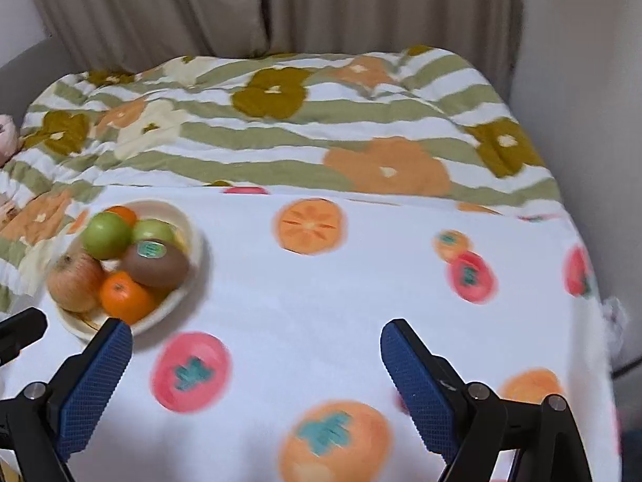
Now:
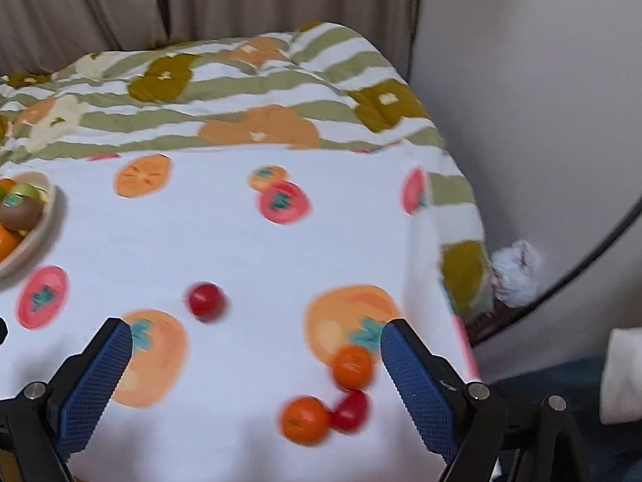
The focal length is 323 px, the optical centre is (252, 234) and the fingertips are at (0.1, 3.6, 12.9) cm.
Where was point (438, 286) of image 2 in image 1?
[606, 378]
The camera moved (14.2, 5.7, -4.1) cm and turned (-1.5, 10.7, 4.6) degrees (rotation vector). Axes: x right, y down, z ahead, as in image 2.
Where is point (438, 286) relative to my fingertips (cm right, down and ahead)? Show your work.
Match in image 1: (606, 378)
Lens distortion: too large to triangulate
Depth ≈ 21.8 cm
Right of the camera ≈ 14.4 cm
Down from the camera ≈ 4.0 cm
Offset = (right, down, depth) - fingertips = (14.4, 4.0, 21.8) - (0.1, 3.6, 12.9) = (14.3, 0.4, 8.9) cm
Is that point where the fingertips would close? no
